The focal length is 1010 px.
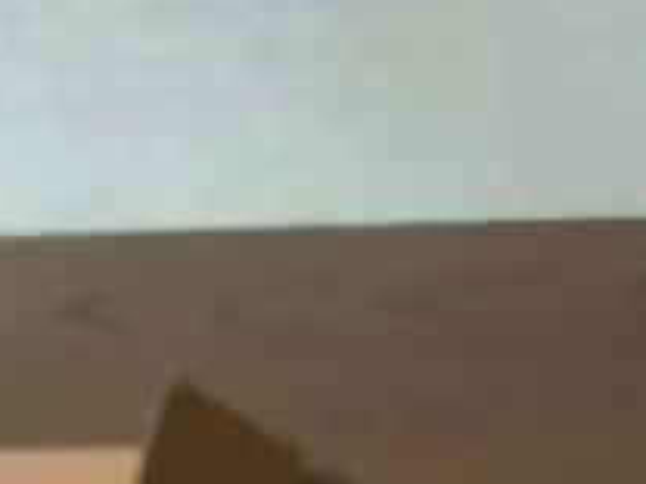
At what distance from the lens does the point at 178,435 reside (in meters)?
0.278

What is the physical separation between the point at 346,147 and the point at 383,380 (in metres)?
0.179

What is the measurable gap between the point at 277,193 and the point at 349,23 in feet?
0.385

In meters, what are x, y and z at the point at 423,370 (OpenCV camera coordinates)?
(0.049, 0.062, 0.478)

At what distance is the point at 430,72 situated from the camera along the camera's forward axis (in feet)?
1.880

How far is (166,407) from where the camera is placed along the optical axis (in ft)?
0.891

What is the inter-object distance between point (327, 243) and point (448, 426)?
0.215m

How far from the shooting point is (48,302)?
609mm

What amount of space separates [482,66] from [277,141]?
13.2 centimetres

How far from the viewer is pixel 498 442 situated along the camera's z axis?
41.7cm

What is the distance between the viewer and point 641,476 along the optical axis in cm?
38.1

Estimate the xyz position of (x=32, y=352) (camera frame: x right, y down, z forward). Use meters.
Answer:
(-0.150, 0.059, 0.556)

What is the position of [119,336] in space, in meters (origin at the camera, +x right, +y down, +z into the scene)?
(-0.105, 0.051, 0.555)

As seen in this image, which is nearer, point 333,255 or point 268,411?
point 268,411

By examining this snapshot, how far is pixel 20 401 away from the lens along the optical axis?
0.510 metres

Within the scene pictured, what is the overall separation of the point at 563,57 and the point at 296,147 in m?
0.167

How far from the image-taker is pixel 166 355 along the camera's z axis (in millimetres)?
530

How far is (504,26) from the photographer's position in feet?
1.803

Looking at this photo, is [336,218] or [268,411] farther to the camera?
[336,218]

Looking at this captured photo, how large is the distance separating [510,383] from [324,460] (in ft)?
0.311
